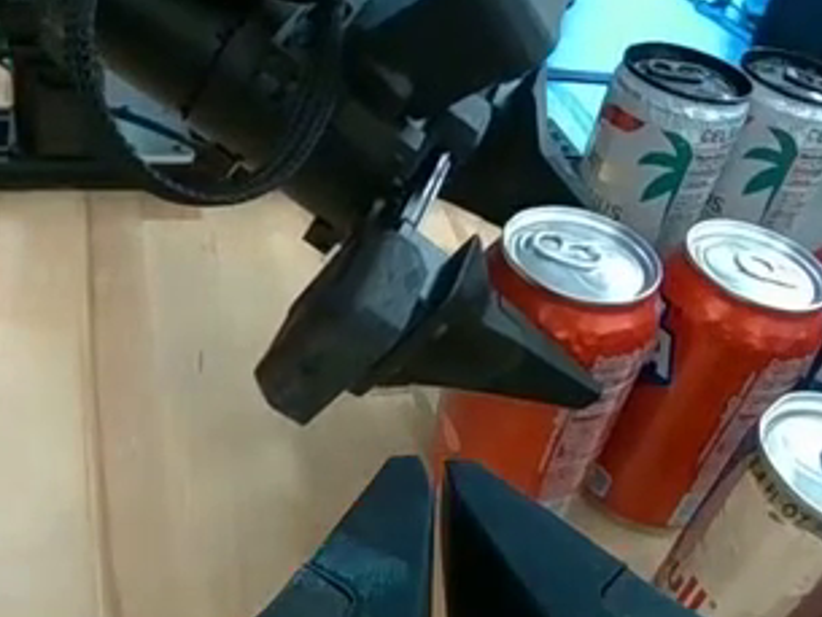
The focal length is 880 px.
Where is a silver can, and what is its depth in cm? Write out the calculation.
Location: (672, 117)
Endpoints: (602, 113), (722, 170)
Apparent size = sqrt((722 - 602)**2 + (170 - 113)**2) = 133 px
True size ~ 5.5 cm
Depth = focal length * true size / apparent size = 880 * 5.5 / 133 = 36.4 cm
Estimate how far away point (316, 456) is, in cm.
43.6
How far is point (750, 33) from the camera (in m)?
3.438
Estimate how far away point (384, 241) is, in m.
0.236
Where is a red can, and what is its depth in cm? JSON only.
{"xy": [575, 268], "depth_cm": 29.5}
